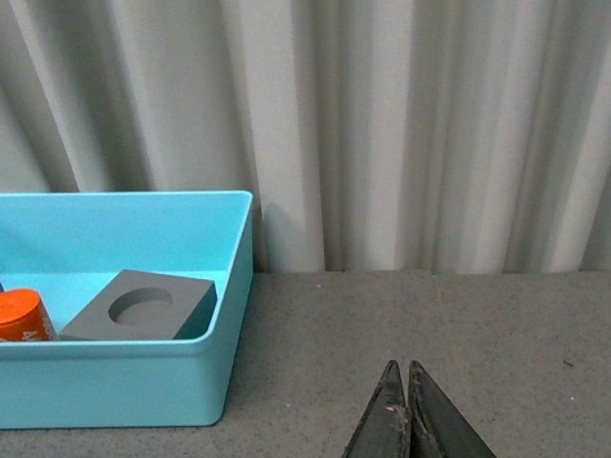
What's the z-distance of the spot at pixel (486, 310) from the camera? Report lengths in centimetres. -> Roughly 53 centimetres.
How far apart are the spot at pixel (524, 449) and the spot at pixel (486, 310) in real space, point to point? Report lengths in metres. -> My estimate is 0.18 metres.
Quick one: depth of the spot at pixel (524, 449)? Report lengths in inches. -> The depth is 15 inches.
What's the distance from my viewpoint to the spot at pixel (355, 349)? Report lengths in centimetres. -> It's roughly 49 centimetres from the lens.
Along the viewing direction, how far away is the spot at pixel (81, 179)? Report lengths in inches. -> It's about 23 inches away.
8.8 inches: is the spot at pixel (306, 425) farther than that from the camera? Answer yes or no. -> yes
